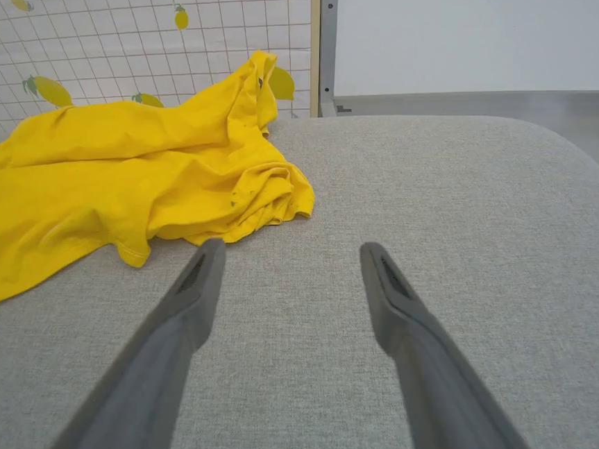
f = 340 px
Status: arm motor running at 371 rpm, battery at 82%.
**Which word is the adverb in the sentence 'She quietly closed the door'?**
Quietly

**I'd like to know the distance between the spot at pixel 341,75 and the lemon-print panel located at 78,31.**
69 centimeters

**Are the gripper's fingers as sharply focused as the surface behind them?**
No, the fingers look blurry while the surface behind them is sharper.

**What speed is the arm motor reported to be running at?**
The arm motor is reported to be running at 371 rpm.

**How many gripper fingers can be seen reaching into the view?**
Two

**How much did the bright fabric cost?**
I can't tell the price of the fabric from a photo.

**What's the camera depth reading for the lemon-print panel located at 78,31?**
75 centimeters

